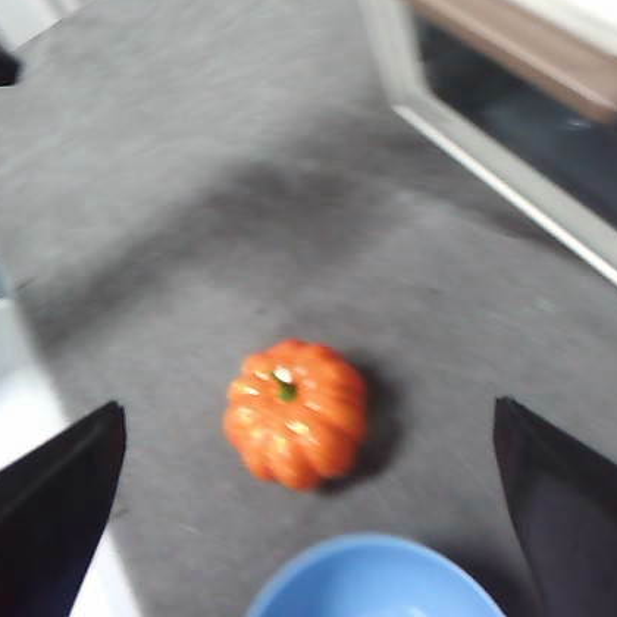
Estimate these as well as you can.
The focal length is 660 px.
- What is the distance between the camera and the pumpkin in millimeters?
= 365
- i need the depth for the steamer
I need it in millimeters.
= 256
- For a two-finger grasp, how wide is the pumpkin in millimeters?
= 85
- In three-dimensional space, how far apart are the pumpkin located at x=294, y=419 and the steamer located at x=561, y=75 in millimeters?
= 219
